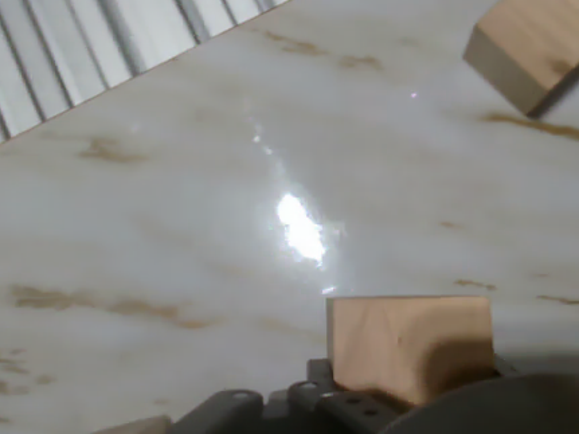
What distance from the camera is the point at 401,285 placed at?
34.3cm

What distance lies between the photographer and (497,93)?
0.35 meters

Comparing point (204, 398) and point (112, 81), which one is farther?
point (112, 81)

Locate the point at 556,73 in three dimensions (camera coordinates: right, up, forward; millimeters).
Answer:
(133, 71, 302)

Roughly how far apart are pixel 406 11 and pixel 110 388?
282 millimetres

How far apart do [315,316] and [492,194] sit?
12.3 cm

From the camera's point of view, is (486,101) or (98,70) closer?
(486,101)

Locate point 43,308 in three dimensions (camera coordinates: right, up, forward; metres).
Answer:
(-0.147, -0.055, 0.365)

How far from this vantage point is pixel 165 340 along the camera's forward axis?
0.35 meters

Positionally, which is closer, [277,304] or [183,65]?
[277,304]

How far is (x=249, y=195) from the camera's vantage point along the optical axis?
14.18 inches

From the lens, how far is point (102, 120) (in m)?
0.38

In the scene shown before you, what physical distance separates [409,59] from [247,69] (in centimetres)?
9.6

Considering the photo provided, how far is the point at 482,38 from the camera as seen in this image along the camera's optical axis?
314 millimetres

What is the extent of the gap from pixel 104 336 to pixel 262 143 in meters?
0.15

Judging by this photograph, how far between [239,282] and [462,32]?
0.644 feet

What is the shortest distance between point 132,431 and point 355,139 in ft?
0.66

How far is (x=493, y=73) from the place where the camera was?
1.103 feet

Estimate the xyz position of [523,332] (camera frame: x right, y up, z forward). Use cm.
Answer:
(12.9, -6.4, 33.3)

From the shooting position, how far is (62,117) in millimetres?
381

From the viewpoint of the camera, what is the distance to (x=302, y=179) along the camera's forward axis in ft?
1.17
